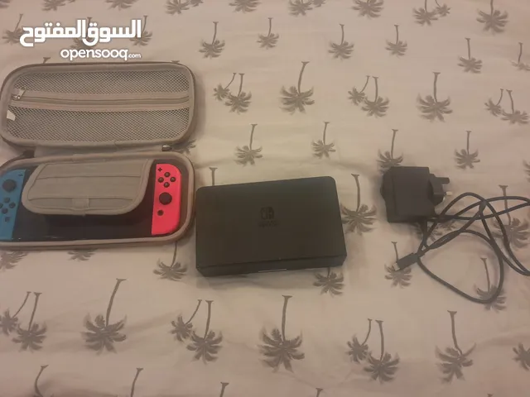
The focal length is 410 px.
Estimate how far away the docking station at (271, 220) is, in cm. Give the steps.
Edges: (195, 233), (341, 220)
Physical span: about 18.3 cm
Apparent span = sqrt((341 - 195)^2 + (233 - 220)^2) = 147 px
Distance from the camera = focal length * physical span / apparent span = 410 * 18.3 / 147 = 51.0 cm
